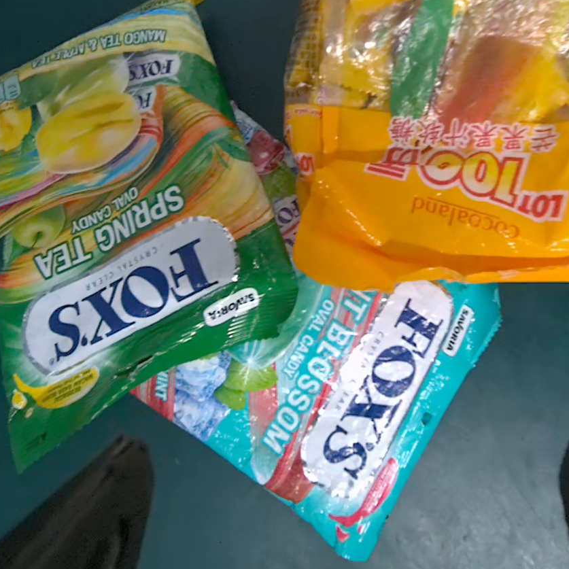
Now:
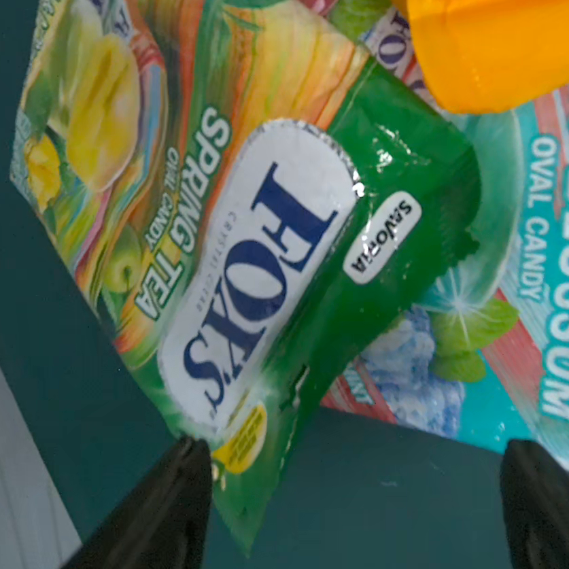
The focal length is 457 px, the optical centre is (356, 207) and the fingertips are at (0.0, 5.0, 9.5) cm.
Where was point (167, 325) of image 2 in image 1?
[55, 287]
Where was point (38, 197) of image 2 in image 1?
out of view
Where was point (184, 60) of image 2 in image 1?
[176, 152]
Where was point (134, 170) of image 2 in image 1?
[90, 177]
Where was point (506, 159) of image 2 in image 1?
[309, 301]
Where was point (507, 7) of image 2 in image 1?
[340, 240]
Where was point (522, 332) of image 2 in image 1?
[274, 391]
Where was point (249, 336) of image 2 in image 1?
[120, 322]
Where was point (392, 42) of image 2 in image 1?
[286, 212]
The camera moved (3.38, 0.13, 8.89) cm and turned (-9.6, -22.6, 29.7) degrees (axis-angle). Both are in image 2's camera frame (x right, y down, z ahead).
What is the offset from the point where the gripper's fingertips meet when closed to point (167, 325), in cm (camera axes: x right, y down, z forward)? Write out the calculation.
In image 1: (55, 287)
Lens distortion: small
Corrected for the turn = (55, 287) rotated by (9.6, 22.6, -29.7) degrees = (313, 281)
Shift in x = 313 - 167 = 146 px
Pixels from centre = 313 - 356 = -43 px
Depth = (focal length × move right - pixels from centre × move ahead) / shift = (457 × 3.38 - (-43) × 8.89) / 146 = (1544.66 - (-382.27)) / 146 = 1926.93 / 146 = 13.2 cm
Right of the camera ≈ -5.5 cm
Down from the camera ≈ 3.2 cm
Offset = (right, down, depth) - fingertips = (-5.5, 3.2, 13.2) - (0.0, 5.0, 9.5) = (-5.5, -1.8, 3.7) cm
Between the fingers? no
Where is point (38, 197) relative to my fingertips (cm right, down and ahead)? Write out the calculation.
In image 1: out of view, so can't triangulate
Depth ≈ 16.2 cm
Right of the camera = (x - centre x) × depth / focal length = (38 - 356) × 16.2 / 457 = -11.3 cm
Down from the camera = (y - centre y) × depth / focal length = (197 - 207) × 16.2 / 457 = -0.4 cm
Offset = (right, down, depth) - fingertips = (-11.3, -0.4, 16.2) - (0.0, 5.0, 9.5) = (-11.3, -5.4, 6.7) cm
Between the fingers? no
